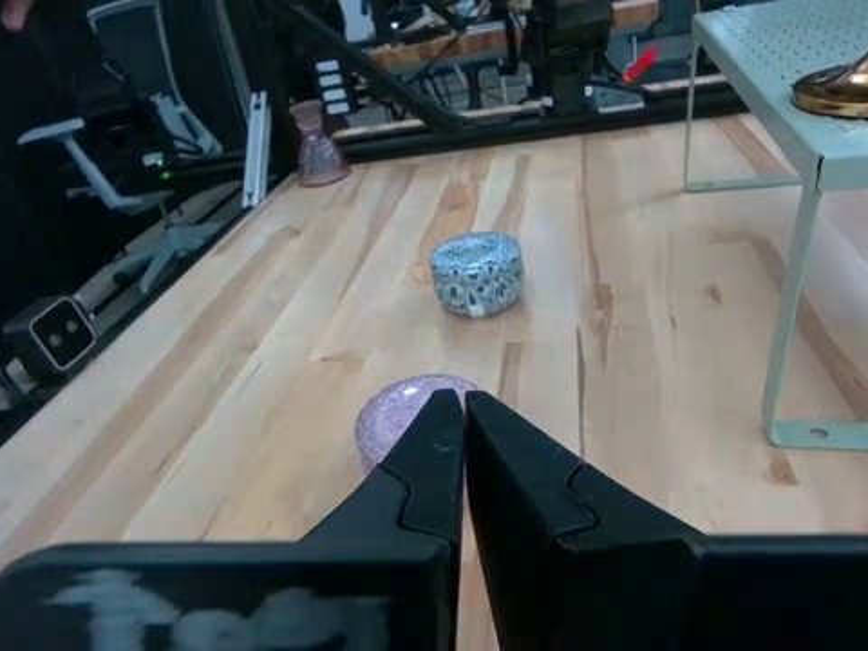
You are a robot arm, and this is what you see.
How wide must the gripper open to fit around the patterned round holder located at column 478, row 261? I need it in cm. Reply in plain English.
Edge to edge, the patterned round holder located at column 478, row 261 spans 5.9 cm.

